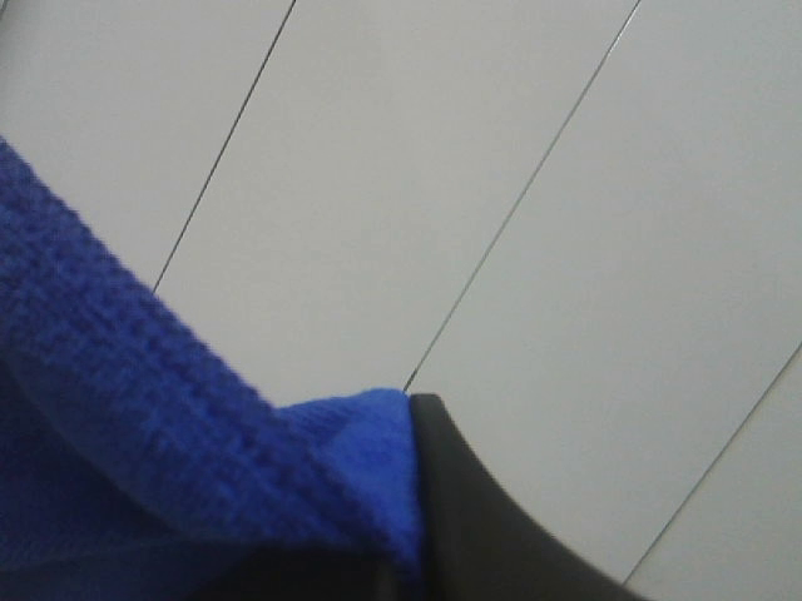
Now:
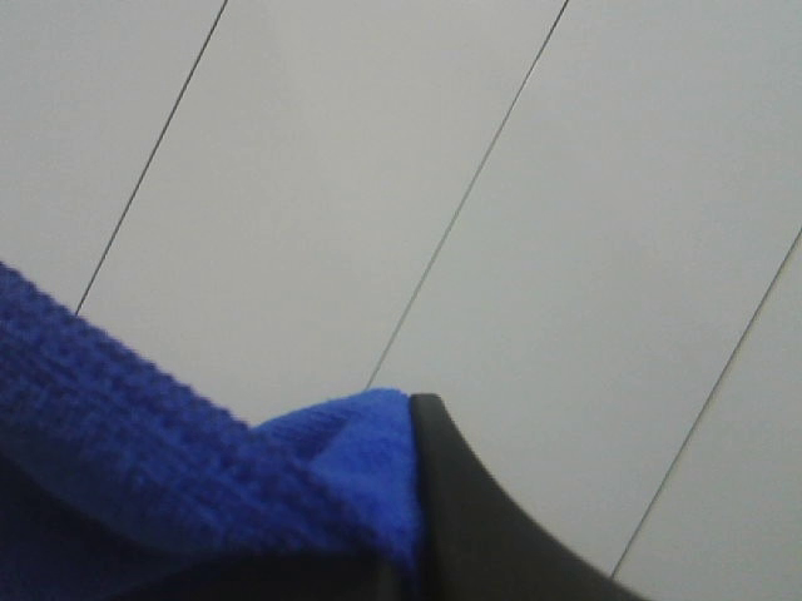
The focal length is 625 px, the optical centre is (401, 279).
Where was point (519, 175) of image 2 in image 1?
[601, 140]
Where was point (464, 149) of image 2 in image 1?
[546, 111]
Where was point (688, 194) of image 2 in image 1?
[778, 166]
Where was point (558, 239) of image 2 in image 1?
[636, 206]
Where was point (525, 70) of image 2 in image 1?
[616, 31]
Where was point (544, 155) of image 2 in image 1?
[629, 120]
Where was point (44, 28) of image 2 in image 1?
out of view
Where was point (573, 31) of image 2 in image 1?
out of view
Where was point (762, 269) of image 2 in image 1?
out of view
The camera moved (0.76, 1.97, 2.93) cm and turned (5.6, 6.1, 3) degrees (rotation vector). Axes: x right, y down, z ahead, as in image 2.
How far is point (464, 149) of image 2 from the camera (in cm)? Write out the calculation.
Same point in image 1: (546, 111)
Lens distortion: small
Corrected for the turn = (546, 111) rotated by (-5.6, -6.1, -3) degrees = (468, 172)
Parallax in y = 172 − 149 = 23 px
Pixels from centre = 172 − 279 = -107 px
Depth = (focal length × move down − pixels from centre × move ahead) ÷ parallax = (625 × 1.97 − (-107) × 2.93) ÷ 23 = (1231.25 − (-313.51)) ÷ 23 = 1544.76 ÷ 23 = 67.2 cm
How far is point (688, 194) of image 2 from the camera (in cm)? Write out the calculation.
Same point in image 1: (778, 166)
Lens distortion: small
Corrected for the turn = (778, 166) rotated by (-5.6, -6.1, -3) degrees = (684, 216)
Parallax in y = 216 − 194 = 22 px
Pixels from centre = 216 − 279 = -63 px
Depth = (focal length × move down − pixels from centre × move ahead) ÷ parallax = (625 × 1.97 − (-63) × 2.93) ÷ 22 = (1231.25 − (-184.59)) ÷ 22 = 1415.84 ÷ 22 = 64.4 cm
